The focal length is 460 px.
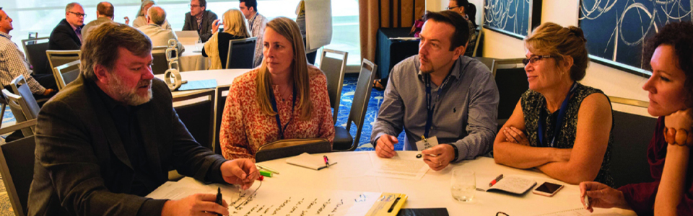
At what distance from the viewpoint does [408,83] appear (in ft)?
7.96

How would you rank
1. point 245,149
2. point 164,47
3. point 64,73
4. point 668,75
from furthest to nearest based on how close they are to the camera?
1. point 164,47
2. point 64,73
3. point 245,149
4. point 668,75

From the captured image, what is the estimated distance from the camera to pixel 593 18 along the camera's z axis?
307 centimetres

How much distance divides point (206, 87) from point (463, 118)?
2.00 meters

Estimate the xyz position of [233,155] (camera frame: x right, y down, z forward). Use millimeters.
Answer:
(-538, 229, 2186)

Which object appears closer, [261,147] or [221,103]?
[261,147]

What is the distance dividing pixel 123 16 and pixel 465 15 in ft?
21.2

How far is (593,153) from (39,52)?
6364 mm

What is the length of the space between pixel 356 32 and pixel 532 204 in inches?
301

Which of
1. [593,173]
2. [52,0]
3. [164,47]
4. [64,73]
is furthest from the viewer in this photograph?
[52,0]

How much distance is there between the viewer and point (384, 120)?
2.42 metres

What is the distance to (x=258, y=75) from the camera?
2311mm

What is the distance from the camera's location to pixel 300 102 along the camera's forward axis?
2.33 meters

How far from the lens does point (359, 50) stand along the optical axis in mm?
8547

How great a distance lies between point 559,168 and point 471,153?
36 cm

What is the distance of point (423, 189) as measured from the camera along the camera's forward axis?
158 cm

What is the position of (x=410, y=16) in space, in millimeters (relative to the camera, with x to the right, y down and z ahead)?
(1101, -1586, 7910)

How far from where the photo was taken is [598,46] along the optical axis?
306 cm

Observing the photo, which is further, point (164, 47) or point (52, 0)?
point (52, 0)

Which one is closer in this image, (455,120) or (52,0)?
(455,120)

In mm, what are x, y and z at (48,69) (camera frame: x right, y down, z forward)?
(-3631, -470, 5586)

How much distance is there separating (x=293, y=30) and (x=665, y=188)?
173cm

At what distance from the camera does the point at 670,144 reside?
4.13 feet
